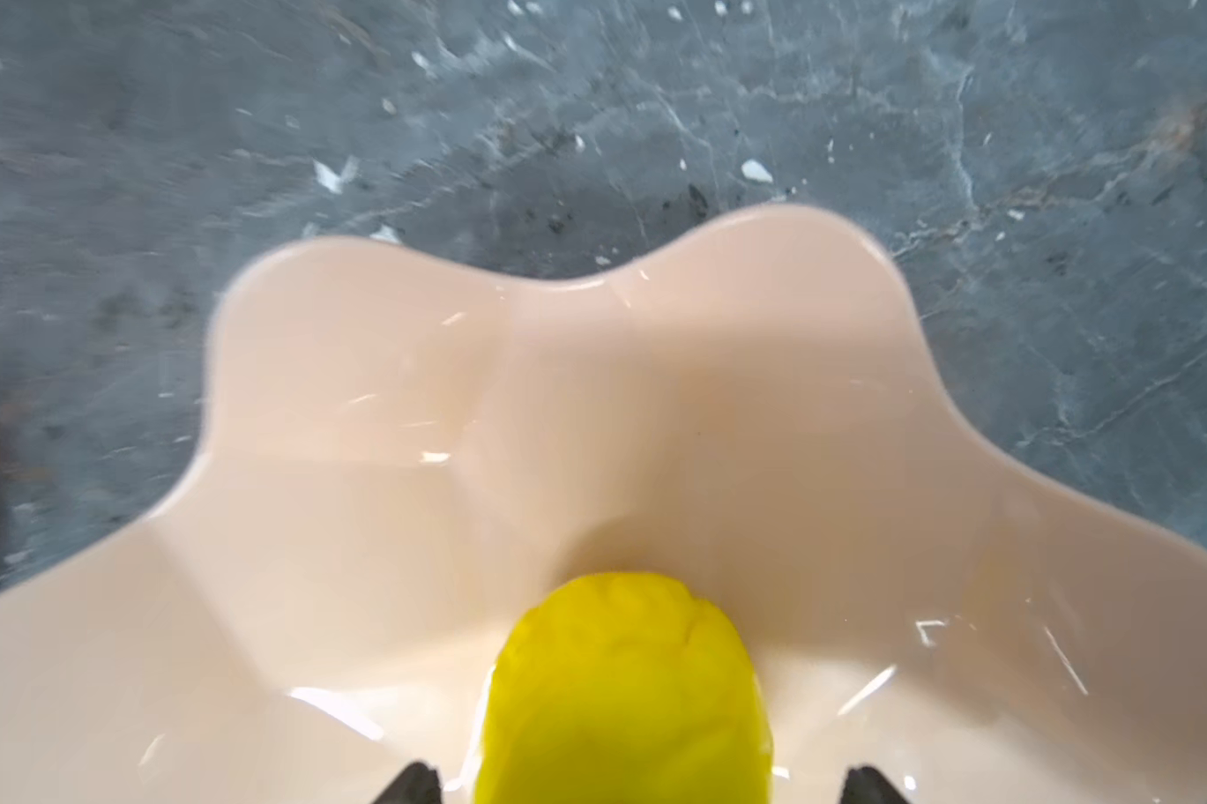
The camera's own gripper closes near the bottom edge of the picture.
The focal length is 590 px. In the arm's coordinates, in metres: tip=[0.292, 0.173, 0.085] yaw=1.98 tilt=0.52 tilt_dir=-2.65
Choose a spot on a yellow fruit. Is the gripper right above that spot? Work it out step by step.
Yellow fruit: at (623, 737)
Where the gripper would land: (639, 765)
Gap right in the image ≈ -0.003 m
Gap up in the image ≈ 0.005 m
Image right, in the arm's axes = (cos(yaw), sin(yaw)) = (cos(1.98), sin(1.98)) = (-0.398, 0.917)
Image up, in the arm's axes = (-sin(yaw), cos(yaw)) = (-0.917, -0.398)
Move = gap right · image right + gap up · image up = -0.003 · (-0.398, 0.917) + 0.005 · (-0.917, -0.398) = (-0.003, -0.005) m
Goal = tip + move = (0.292, 0.173) + (-0.003, -0.005) = (0.289, 0.168) m
Distance to move = √((-0.003)² + (-0.005)²) = 0.006 m
Lined up (within 0.02 m)? 0.006 < 0.02, so yes
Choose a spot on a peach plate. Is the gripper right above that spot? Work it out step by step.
Peach plate: at (471, 436)
Where the gripper would land: (639, 765)
Gap right in the image ≈ -0.043 m
Gap up in the image ≈ 0.058 m
Image right, in the arm's axes = (cos(yaw), sin(yaw)) = (cos(1.98), sin(1.98)) = (-0.398, 0.917)
Image up, in the arm's axes = (-sin(yaw), cos(yaw)) = (-0.917, -0.398)
Move = gap right · image right + gap up · image up = -0.043 · (-0.398, 0.917) + 0.058 · (-0.917, -0.398) = (-0.036, -0.063) m
Goal = tip + move = (0.292, 0.173) + (-0.036, -0.063) = (0.256, 0.110) m
Distance to move = √((-0.036)² + (-0.063)²) = 0.073 m
Lined up (within 0.02 m)? 0.073 ≥ 0.02, so no
